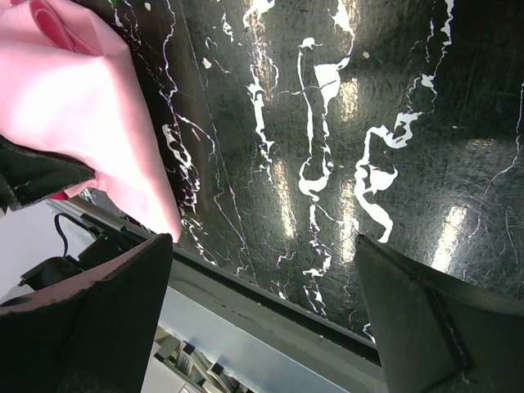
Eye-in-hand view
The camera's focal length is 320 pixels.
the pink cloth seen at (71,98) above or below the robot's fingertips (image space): Above.
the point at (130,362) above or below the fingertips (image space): Below.
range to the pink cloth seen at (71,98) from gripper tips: 19.1 cm.
